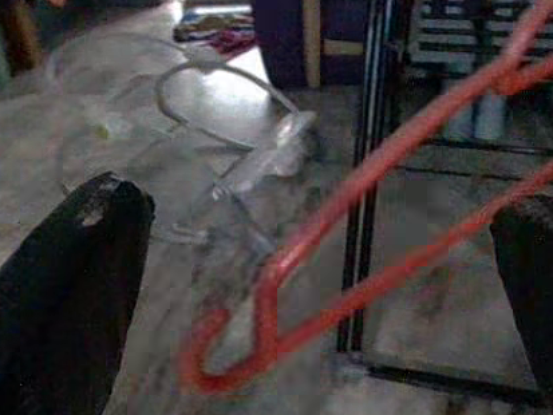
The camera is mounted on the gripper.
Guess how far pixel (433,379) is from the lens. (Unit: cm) It's about 85.9 cm away.
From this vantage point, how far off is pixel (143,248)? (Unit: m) Around 0.098 m.
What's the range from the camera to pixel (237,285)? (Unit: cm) 108.4 cm.
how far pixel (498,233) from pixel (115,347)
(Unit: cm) That's roughly 7.3 cm.
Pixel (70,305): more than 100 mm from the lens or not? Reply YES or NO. NO
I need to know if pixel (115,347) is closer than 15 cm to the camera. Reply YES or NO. YES
